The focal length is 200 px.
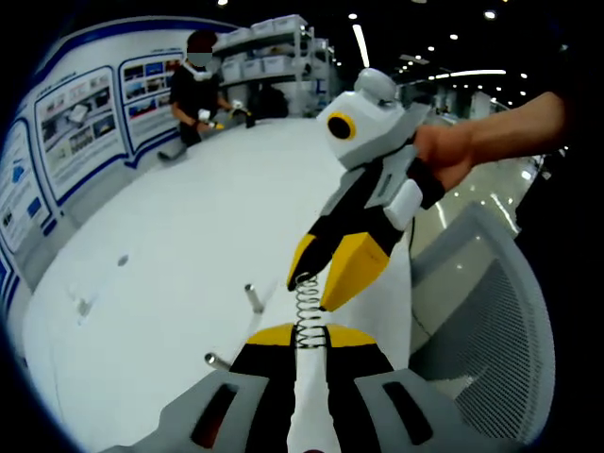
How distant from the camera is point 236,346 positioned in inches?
8.74

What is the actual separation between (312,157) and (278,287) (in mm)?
567

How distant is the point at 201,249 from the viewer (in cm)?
36.2

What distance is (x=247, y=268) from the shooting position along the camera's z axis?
12.84 inches

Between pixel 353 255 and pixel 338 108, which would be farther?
pixel 338 108

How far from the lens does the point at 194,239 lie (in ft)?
1.262

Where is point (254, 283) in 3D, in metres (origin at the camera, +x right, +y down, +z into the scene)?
(-0.080, 0.083, 0.302)

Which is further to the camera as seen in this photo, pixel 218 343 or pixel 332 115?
pixel 218 343

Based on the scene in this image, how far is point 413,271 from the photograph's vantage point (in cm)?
31.3

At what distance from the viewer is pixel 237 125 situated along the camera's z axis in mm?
1462

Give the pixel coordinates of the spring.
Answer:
(309, 304)

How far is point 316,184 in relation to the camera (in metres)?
0.544

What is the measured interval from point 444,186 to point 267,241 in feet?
1.008

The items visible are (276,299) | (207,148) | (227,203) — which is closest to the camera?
(276,299)

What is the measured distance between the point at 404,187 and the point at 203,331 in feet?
0.972

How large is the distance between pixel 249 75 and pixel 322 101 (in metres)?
1.520

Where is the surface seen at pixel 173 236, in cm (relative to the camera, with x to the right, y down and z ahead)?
(-30.6, 1.2, 39.3)

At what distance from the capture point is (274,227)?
405 millimetres
